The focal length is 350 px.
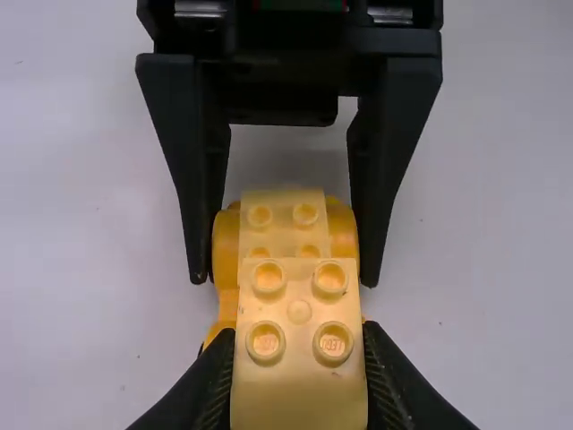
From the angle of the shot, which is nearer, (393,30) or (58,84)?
(393,30)

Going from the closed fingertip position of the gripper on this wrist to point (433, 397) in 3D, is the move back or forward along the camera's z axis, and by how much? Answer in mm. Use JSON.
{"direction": "back", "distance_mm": 37}

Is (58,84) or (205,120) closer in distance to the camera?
(205,120)

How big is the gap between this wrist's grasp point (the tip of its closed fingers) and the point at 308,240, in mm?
35

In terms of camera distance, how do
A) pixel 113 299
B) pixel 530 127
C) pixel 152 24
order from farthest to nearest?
1. pixel 530 127
2. pixel 113 299
3. pixel 152 24

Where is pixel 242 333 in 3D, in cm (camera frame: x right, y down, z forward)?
(-1.3, 2.8, 8.6)

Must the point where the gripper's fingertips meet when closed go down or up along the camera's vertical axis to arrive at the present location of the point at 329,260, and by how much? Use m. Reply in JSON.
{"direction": "up", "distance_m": 0.023}

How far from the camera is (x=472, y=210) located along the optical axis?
17.1 cm

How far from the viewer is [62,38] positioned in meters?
0.265

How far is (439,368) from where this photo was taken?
135 mm

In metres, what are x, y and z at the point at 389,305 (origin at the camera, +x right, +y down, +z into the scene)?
(0.041, 0.037, 0.148)

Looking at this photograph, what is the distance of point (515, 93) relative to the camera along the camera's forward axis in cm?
21.3

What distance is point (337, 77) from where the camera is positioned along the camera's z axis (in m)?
0.122

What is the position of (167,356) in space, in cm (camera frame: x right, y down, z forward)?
(-5.1, 5.6, 14.1)

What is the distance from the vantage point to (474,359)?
0.445 feet

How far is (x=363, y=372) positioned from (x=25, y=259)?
0.558ft

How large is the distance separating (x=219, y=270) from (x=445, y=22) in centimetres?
25.1

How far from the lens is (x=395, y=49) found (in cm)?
10.7

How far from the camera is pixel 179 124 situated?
0.110 m

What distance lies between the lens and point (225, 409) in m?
0.078

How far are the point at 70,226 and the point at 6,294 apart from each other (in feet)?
0.130

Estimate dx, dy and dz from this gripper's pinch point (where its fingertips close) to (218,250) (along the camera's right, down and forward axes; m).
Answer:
(-0.027, -0.023, 0.028)

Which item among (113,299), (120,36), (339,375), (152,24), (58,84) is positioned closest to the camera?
(339,375)

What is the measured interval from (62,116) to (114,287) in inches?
5.17

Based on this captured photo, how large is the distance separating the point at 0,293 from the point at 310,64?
6.66 inches

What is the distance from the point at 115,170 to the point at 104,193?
1.5 centimetres
